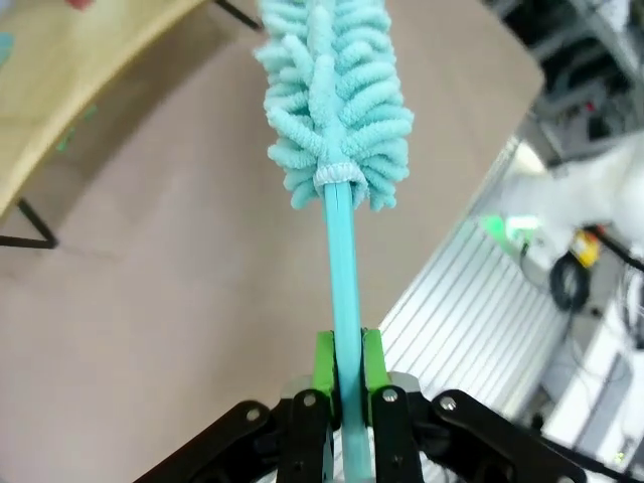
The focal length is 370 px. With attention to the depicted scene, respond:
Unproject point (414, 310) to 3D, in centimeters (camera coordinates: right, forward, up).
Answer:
(16.2, 65.8, -11.6)

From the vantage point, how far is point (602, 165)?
487mm

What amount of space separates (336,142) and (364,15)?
5.2 cm

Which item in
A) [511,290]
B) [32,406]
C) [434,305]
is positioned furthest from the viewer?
[511,290]

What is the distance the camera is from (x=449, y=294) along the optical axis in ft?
2.23

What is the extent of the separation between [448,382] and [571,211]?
0.41 meters

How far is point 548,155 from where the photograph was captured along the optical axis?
1714 mm

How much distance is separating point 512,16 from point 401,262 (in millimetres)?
1819

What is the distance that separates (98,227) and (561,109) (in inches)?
79.89

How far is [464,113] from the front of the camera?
53.3 cm

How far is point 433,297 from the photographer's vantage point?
2.195 feet

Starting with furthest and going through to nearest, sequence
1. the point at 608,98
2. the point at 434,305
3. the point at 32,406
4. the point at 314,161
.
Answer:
the point at 608,98
the point at 434,305
the point at 32,406
the point at 314,161

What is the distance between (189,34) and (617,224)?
702 mm

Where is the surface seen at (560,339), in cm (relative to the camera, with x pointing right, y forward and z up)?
(58.9, 76.8, -23.1)

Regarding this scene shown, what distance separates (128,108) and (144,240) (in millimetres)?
176

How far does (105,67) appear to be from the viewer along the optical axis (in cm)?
25.0

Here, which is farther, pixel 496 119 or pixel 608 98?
pixel 608 98

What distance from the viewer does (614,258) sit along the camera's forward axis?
78.5 centimetres

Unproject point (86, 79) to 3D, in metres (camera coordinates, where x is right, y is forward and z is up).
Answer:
(-0.210, 0.246, 0.146)

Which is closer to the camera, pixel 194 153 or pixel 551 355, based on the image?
pixel 194 153

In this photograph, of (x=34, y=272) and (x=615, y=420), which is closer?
(x=34, y=272)

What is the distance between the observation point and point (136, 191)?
1.327 ft

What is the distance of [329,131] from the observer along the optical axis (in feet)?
0.38
